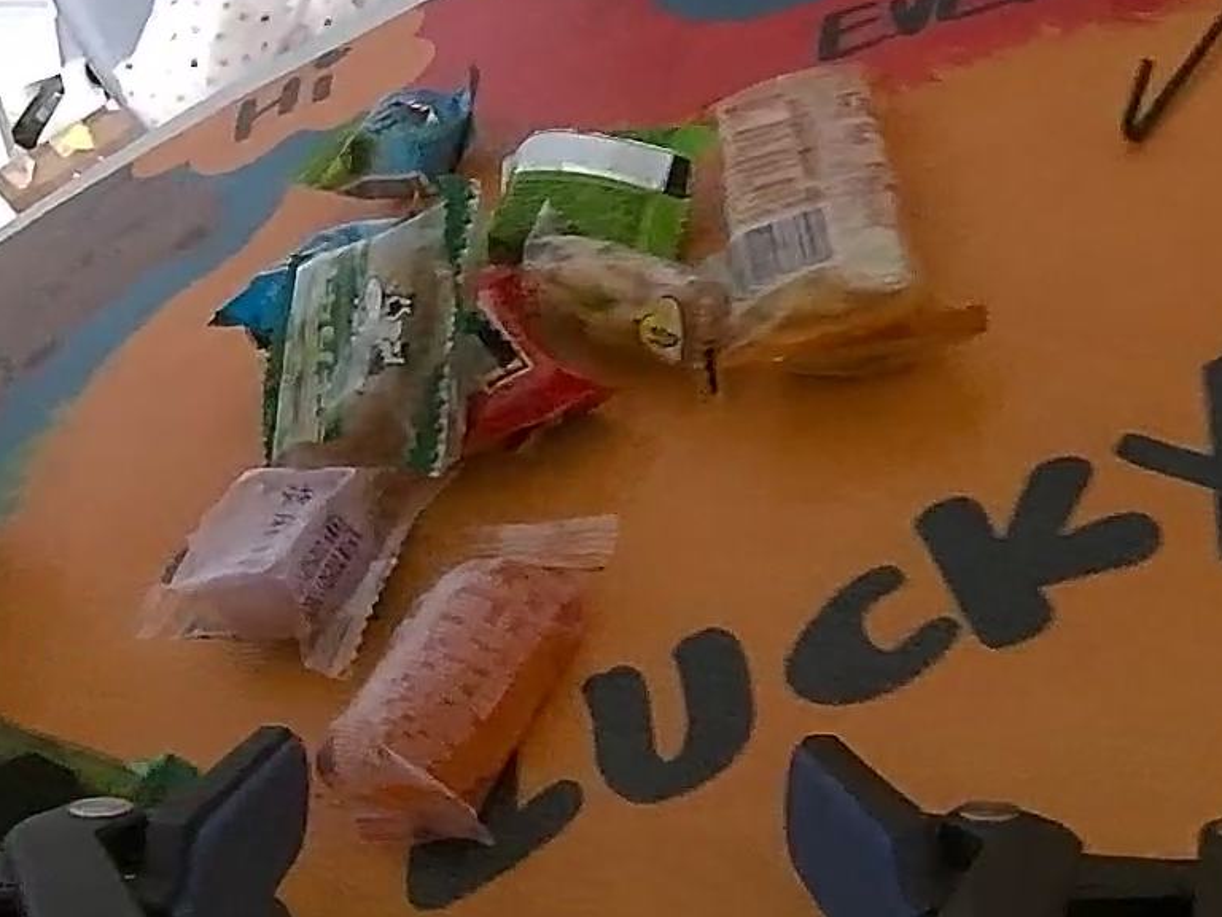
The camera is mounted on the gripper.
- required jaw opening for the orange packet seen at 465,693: 3 centimeters
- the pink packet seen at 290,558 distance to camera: 23 centimeters
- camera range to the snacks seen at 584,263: 26 centimeters
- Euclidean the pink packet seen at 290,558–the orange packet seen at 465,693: 5 centimeters
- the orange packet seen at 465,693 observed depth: 20 centimeters
